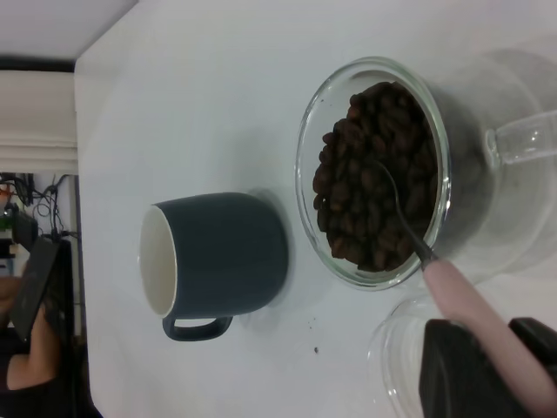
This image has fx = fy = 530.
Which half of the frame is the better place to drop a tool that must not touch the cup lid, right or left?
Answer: left
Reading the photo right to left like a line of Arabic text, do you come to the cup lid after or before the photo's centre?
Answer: before
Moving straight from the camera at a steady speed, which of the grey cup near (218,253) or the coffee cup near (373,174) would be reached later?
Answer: the grey cup
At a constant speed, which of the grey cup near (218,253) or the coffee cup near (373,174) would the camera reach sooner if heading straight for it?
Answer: the coffee cup
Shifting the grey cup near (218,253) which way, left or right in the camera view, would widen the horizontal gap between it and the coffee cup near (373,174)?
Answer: left
